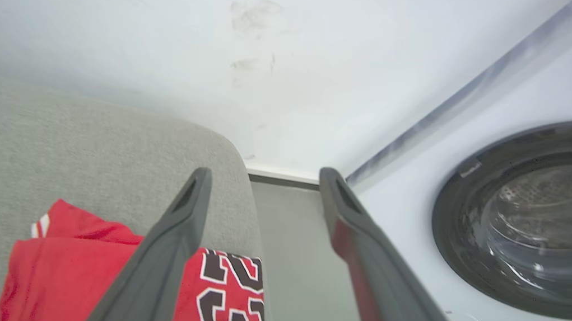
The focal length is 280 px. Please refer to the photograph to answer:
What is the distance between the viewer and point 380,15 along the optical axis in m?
0.484

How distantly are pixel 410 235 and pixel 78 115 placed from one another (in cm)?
85.7

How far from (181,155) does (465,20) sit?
0.554 m

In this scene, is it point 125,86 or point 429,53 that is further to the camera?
point 429,53

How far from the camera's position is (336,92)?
602 millimetres

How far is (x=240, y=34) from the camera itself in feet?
1.506

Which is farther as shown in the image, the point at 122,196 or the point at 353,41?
the point at 353,41

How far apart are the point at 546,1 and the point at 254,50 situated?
1.786 feet

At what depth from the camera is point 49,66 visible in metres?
0.424

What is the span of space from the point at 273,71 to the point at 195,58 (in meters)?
0.148

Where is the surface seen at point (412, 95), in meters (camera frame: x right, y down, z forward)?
(0.287, -0.149, 0.651)

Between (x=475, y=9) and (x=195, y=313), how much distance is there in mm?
640

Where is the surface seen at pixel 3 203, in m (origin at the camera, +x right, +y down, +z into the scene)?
(-0.228, 0.035, 0.194)

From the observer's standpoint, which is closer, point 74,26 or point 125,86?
point 74,26

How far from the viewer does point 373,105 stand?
25.66 inches

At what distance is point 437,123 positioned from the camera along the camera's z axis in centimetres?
67.4

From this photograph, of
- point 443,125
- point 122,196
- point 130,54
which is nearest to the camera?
point 122,196

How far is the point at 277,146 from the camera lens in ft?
2.340

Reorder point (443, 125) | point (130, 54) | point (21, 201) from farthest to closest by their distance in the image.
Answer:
point (443, 125)
point (130, 54)
point (21, 201)

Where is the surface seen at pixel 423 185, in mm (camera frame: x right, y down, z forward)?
(335, 60, 702)

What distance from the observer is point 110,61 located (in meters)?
0.444

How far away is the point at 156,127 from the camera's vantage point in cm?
33.6
